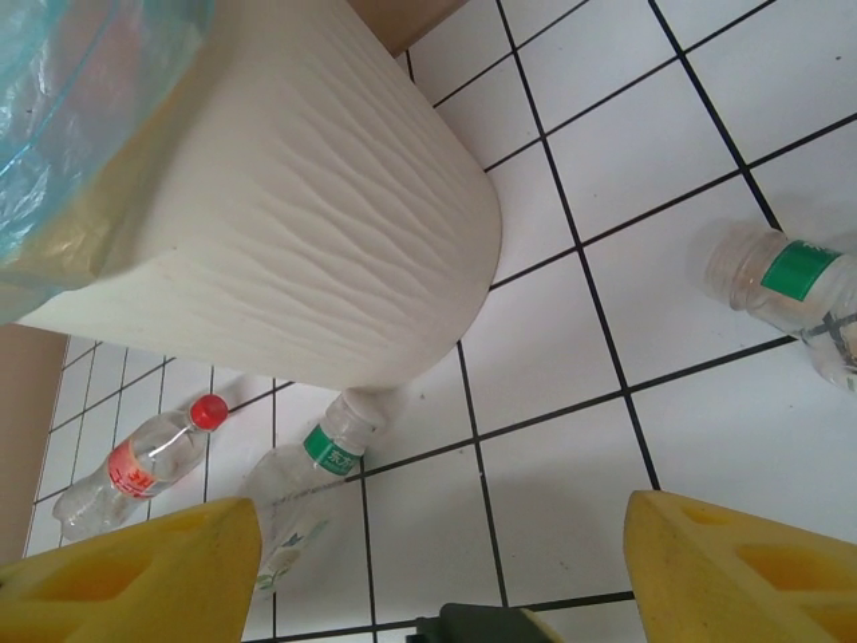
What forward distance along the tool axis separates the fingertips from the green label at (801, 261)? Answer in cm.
Close to 14.5 centimeters.
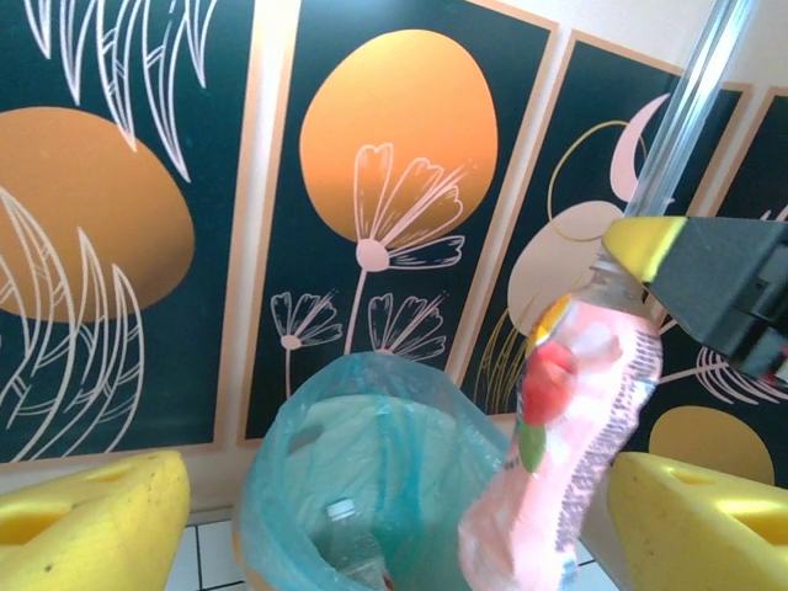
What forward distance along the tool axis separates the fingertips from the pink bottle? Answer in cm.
Close to 13.3 centimeters.
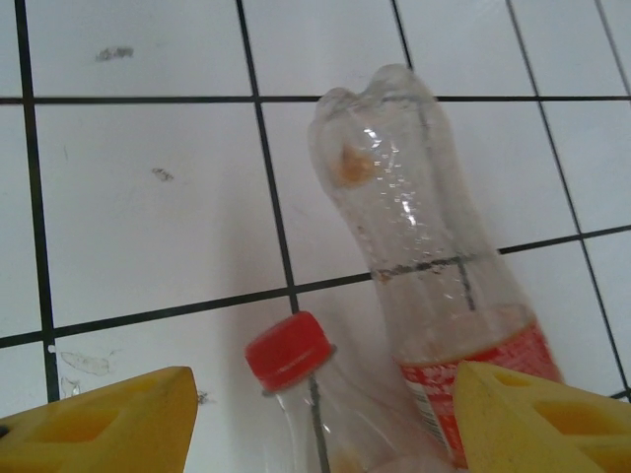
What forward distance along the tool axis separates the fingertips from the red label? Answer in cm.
Close to 4.2 centimeters.
